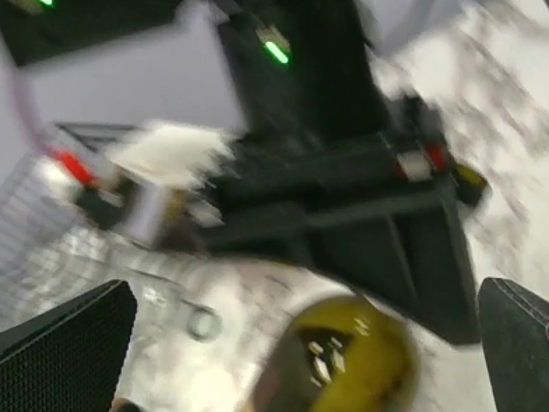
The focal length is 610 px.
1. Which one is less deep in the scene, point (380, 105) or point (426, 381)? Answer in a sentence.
Point (380, 105) is nearer.
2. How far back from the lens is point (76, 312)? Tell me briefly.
Around 121 millimetres.
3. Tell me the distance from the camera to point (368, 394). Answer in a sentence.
The depth is 268 millimetres.
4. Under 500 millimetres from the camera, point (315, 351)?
yes
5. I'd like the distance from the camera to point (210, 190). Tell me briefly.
Around 226 millimetres.
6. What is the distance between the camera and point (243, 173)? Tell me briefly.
Estimated at 225 millimetres.
